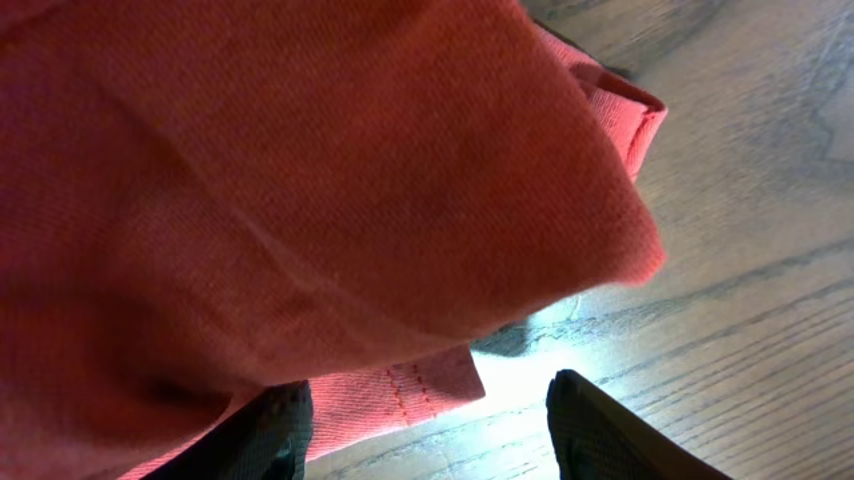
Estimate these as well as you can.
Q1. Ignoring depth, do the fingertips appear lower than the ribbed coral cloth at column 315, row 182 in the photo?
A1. Yes.

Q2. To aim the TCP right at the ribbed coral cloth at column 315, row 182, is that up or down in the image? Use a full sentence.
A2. To aim directly at the ribbed coral cloth at column 315, row 182, the end effector must shift, in its own camera frame, up.

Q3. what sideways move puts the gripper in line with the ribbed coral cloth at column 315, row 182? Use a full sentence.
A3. The lateral shift required before the jaws line up with the ribbed coral cloth at column 315, row 182 is 0.6in to the left.

